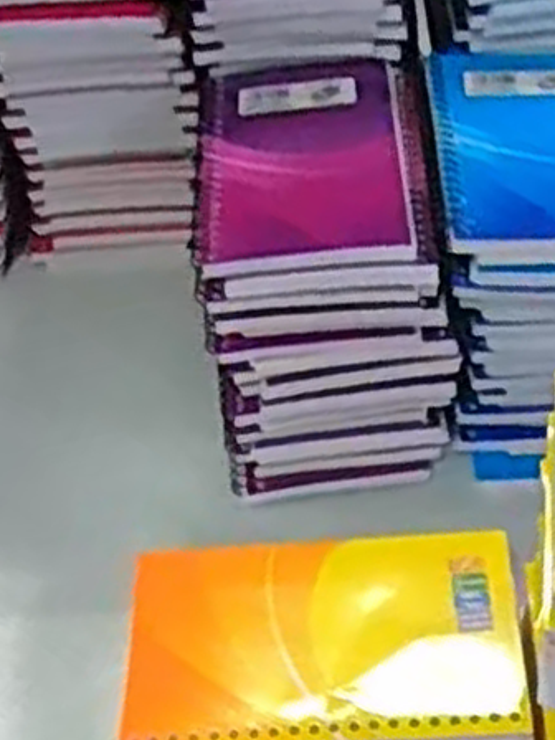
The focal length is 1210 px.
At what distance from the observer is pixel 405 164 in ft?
1.63

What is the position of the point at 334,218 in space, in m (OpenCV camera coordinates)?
(0.022, -0.058, 0.472)

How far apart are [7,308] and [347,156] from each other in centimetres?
21.8

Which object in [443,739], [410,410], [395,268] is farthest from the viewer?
[410,410]

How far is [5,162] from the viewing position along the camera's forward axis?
24.61 inches

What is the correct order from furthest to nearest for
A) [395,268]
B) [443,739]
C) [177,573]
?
1. [395,268]
2. [177,573]
3. [443,739]

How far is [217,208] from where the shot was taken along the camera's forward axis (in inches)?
18.91

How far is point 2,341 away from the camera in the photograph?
0.61 meters

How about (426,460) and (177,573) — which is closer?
(177,573)

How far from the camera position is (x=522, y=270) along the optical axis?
46.0cm

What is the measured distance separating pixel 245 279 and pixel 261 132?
0.09m

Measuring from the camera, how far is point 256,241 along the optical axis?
1.507 feet

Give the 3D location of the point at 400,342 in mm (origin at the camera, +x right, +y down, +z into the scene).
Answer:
(49, -11, 480)

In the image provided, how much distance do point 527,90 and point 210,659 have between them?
0.28 metres

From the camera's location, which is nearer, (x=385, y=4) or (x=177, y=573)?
(x=177, y=573)

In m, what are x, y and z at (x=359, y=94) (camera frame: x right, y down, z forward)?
(0.036, -0.118, 0.535)

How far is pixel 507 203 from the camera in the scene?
1.512 ft

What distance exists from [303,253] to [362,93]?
11.3cm

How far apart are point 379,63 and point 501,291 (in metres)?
0.14

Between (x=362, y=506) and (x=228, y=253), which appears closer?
(x=228, y=253)

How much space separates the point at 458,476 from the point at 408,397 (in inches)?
1.74

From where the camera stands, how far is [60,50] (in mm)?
574

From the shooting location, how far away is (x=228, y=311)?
1.533ft
